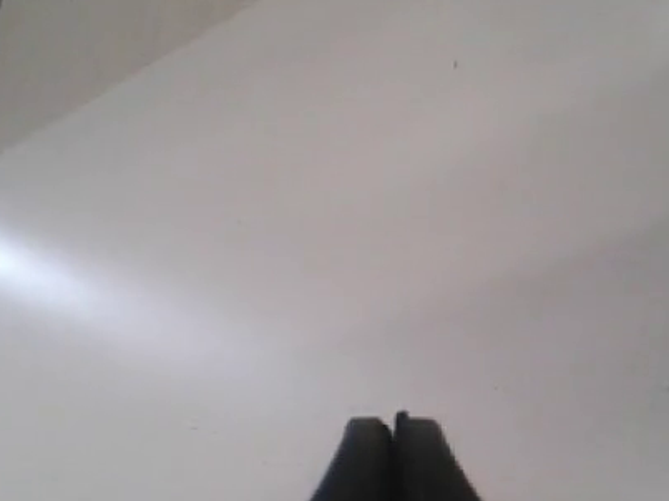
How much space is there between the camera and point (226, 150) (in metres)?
0.484

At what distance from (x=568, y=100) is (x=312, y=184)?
140 millimetres

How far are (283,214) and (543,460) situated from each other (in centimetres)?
19.8

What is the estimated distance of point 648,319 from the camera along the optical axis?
0.280m

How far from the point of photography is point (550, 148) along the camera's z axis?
1.105ft

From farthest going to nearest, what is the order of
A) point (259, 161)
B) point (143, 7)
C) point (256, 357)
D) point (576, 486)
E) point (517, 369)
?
point (143, 7) > point (259, 161) > point (256, 357) > point (517, 369) > point (576, 486)

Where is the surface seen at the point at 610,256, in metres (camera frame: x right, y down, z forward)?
(0.102, 0.002, 0.299)

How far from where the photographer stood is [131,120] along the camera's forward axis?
573 mm

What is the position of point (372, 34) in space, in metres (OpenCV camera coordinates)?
(0.021, -0.117, 0.443)

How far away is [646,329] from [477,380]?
0.221 feet

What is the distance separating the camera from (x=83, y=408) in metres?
0.472

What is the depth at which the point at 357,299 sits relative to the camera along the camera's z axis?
1.215 ft

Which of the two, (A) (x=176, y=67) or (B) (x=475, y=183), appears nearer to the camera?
(B) (x=475, y=183)

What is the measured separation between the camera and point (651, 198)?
0.297m

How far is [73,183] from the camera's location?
589 millimetres

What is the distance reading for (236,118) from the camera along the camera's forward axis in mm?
491

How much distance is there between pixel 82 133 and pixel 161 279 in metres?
0.193

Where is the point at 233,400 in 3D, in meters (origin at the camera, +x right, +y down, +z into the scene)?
(-0.048, 0.072, 0.396)

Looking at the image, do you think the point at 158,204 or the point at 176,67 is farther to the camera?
the point at 176,67

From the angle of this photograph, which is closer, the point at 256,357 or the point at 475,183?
the point at 475,183

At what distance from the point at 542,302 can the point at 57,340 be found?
1.080 ft

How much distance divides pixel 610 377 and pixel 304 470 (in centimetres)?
13.8

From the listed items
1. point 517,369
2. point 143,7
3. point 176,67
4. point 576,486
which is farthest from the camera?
point 143,7
